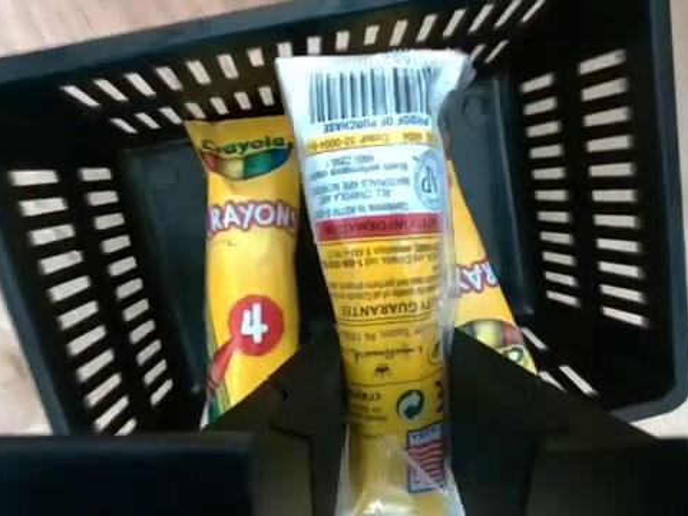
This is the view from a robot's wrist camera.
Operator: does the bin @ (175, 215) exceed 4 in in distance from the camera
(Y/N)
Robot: Y
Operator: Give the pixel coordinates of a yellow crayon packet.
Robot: (393, 245)
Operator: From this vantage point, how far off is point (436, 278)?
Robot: 3.4 in
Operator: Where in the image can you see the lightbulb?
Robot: No lightbulb in view
